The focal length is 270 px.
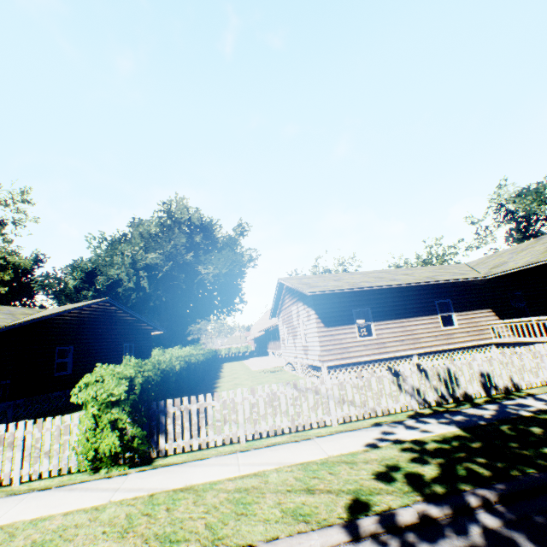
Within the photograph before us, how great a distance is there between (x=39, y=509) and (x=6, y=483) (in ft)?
7.76

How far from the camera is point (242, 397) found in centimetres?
726

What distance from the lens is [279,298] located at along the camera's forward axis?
22.1 m

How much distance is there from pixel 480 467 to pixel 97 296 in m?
44.3

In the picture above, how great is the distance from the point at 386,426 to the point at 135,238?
45.3 m

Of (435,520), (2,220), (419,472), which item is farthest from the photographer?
(2,220)

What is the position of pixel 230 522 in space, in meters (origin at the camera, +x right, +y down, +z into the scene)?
(-0.59, 3.39, 3.72)

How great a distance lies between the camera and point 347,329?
14156 mm

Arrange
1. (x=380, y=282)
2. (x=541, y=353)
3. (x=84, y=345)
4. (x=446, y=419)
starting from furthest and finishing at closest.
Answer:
(x=84, y=345), (x=380, y=282), (x=541, y=353), (x=446, y=419)

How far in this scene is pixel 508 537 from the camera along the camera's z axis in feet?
10.1

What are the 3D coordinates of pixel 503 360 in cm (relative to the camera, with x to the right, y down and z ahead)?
(736, 277, 874)

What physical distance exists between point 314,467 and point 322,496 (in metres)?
0.93

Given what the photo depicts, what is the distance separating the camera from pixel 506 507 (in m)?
3.55

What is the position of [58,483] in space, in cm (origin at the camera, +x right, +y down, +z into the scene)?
(-444, 433, 565)

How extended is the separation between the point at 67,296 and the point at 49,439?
40.4 m

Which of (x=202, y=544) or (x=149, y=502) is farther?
(x=149, y=502)

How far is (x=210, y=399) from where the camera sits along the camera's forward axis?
7098mm

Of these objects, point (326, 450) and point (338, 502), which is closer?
point (338, 502)

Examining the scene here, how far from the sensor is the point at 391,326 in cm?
1458

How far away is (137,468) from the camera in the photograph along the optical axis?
5906 mm

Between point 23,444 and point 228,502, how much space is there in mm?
5435

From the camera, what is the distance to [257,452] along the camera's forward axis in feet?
19.7
